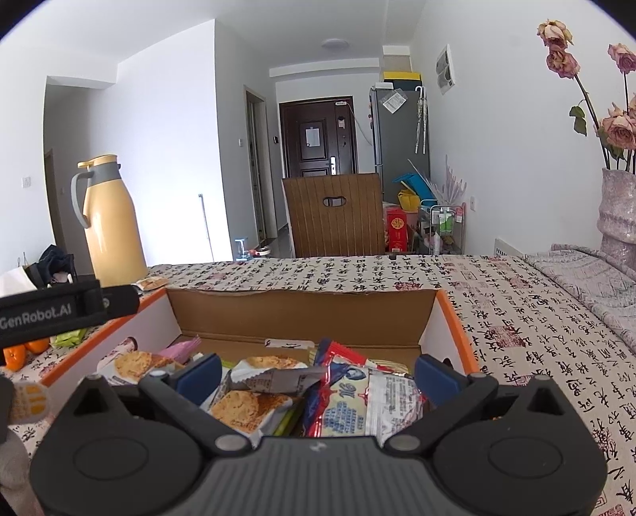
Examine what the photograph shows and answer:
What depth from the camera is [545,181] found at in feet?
2.69

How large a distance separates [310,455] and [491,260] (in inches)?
25.12

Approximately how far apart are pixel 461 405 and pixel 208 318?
1.081 feet

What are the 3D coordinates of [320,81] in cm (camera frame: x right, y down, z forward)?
(2.3, -325.0, 385.5)

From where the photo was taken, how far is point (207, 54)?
6.728ft

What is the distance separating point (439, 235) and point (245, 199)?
7.125 ft

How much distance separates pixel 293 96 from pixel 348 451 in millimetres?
5046

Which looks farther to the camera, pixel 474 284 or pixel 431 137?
pixel 431 137

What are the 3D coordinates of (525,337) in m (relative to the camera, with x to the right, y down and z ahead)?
(0.254, 0.062, 0.296)

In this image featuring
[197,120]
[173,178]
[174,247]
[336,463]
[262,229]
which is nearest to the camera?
[336,463]

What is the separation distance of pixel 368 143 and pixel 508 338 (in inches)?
180.78

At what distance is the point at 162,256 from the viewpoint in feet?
9.56

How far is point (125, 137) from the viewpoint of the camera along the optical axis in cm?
242.8

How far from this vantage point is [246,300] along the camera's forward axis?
12.79 inches

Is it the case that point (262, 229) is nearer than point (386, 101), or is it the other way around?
point (386, 101)

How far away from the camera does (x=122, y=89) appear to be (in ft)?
7.23

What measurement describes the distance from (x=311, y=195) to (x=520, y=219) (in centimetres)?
93.2

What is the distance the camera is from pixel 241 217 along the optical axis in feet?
10.08

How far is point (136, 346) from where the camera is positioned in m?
0.28

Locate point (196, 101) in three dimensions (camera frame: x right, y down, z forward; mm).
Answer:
(-1189, -1792, 2258)

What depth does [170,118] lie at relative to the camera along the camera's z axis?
233.3 centimetres

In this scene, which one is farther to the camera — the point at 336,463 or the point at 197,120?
the point at 197,120

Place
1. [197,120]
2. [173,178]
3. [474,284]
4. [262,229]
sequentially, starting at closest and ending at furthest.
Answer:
[474,284], [197,120], [173,178], [262,229]
